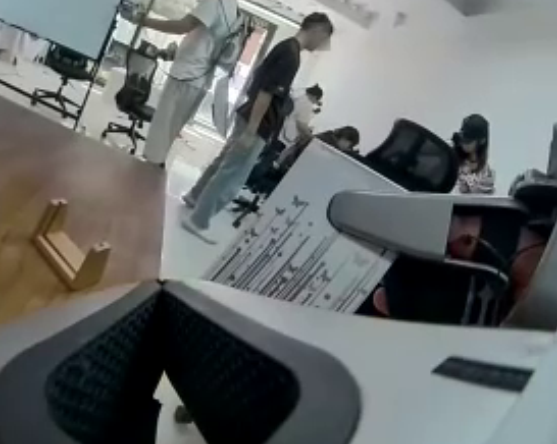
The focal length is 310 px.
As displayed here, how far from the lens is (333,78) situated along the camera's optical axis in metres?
4.956

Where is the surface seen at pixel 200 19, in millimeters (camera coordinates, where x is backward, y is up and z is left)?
(-1650, 1287, 428)

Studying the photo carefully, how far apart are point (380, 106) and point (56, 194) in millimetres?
4164

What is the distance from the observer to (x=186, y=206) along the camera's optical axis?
2.642m

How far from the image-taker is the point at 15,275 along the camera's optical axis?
273 millimetres

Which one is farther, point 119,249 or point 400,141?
point 400,141

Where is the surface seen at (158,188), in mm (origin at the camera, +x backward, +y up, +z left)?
(-716, 73, 287)

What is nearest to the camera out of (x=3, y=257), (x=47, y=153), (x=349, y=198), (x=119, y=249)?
(x=349, y=198)

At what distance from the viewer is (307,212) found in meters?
0.221

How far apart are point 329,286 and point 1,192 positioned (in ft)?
1.515

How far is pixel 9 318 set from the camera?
0.235 m

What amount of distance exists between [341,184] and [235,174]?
2062 millimetres

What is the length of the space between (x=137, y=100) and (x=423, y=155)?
2.933 m

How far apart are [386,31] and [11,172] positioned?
4958 millimetres

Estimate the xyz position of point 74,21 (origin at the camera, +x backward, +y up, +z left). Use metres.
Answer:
(-1.336, 1.222, 1.217)

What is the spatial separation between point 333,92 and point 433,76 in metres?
1.871

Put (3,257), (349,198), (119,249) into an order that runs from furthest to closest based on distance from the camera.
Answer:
(119,249)
(3,257)
(349,198)

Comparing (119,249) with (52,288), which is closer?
(52,288)

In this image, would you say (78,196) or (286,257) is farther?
(78,196)

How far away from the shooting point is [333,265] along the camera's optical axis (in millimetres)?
211

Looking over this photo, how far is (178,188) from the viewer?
2.903m

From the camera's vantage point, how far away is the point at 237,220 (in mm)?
2891

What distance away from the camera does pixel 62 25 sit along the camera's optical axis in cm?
131.8
